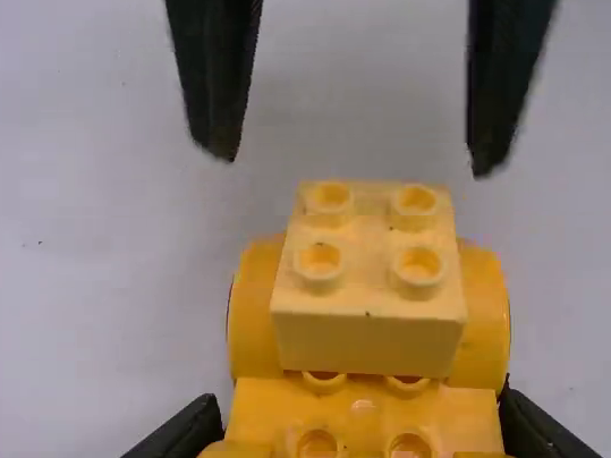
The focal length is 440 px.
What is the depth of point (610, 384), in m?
0.112
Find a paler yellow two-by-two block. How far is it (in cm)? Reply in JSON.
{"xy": [367, 280], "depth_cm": 7.6}
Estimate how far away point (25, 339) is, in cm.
11.4
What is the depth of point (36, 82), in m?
0.188
